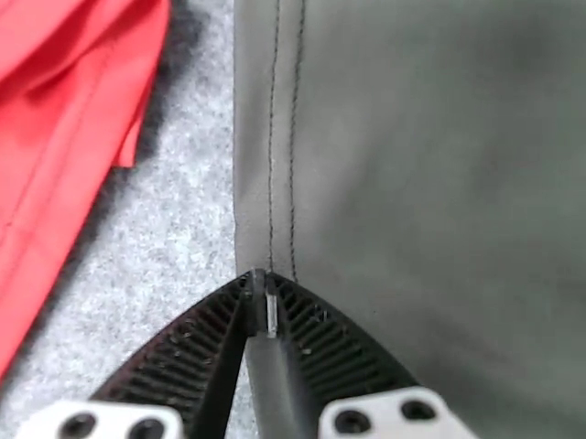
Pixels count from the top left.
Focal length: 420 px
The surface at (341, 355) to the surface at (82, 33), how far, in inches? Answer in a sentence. Measured in 3D, the distance from the surface at (341, 355) to the surface at (82, 33) is 3.8 in.
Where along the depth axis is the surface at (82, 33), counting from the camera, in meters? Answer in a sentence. Relative to the camera, the surface at (82, 33) sits at a depth of 0.102 m.
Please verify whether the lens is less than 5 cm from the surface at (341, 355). nope
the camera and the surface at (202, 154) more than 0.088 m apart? yep
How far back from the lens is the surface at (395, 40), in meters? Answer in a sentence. The estimated depth of the surface at (395, 40) from the camera is 0.119 m.
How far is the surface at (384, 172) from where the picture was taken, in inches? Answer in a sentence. The surface at (384, 172) appears at a camera distance of 4.9 in.
